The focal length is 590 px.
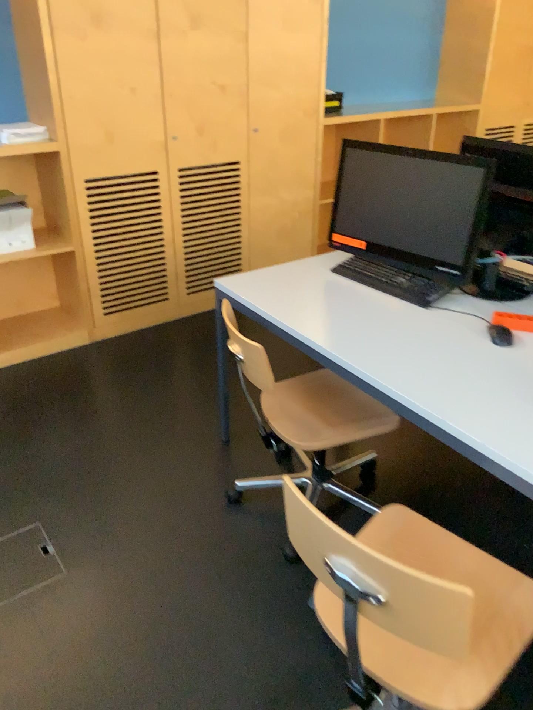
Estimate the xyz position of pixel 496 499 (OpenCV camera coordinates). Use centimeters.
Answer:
(85, 56, 216)

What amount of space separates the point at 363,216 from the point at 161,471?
124 centimetres

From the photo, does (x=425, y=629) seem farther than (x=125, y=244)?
No

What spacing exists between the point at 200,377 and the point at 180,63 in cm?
163

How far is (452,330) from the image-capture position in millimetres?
1801

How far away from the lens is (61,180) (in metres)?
2.93

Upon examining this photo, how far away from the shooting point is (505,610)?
1209 millimetres

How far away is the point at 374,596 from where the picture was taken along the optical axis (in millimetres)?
923

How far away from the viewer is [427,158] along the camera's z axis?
192 centimetres

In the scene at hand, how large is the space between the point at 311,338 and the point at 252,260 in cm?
213

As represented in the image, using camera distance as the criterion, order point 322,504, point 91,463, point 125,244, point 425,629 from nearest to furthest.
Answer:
point 425,629
point 322,504
point 91,463
point 125,244

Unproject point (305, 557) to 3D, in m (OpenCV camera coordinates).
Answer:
(0.07, 0.37, 1.03)

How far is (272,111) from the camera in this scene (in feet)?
11.4

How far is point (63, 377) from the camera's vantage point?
2.97m

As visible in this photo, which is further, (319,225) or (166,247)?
(319,225)

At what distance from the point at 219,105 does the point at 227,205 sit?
1.85 feet

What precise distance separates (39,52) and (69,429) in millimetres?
1763

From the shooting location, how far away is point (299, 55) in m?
3.46

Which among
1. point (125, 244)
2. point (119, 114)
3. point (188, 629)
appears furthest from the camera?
point (125, 244)

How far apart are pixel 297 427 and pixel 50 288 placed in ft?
7.15

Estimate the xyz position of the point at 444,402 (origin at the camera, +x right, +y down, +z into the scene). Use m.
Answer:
(0.44, 0.13, 1.44)

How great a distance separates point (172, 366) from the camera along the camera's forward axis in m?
3.07

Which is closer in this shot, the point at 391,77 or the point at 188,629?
the point at 188,629
